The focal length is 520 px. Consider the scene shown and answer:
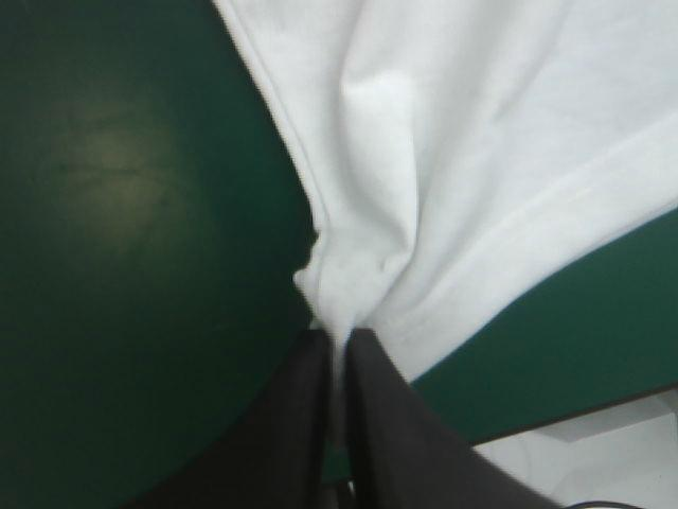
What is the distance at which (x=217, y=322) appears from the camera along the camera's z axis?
163mm

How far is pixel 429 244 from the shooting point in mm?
140

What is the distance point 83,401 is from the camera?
0.562ft

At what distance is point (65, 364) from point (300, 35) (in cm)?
12.4

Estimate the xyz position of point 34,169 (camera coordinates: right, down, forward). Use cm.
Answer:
(-8.2, -1.6, 14.5)

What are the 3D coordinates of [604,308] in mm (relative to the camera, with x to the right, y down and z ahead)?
(82, 24, 160)

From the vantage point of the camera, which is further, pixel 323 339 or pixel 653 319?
pixel 653 319

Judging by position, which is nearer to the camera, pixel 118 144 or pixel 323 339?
pixel 323 339

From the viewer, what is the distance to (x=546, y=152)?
5.73 inches

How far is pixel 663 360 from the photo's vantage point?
166mm

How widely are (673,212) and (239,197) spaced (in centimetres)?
12.2

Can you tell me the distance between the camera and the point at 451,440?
7.5cm

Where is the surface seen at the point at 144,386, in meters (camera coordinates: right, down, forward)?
(-0.061, 0.051, 0.170)

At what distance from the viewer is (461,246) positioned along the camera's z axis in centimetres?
14.5

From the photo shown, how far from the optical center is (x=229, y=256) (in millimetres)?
155

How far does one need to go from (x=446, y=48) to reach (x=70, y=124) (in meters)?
0.101

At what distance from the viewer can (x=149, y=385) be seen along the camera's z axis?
0.170 metres

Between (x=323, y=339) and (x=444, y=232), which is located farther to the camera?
(x=444, y=232)

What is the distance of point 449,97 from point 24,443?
0.174 meters

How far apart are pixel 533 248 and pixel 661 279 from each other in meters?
0.043
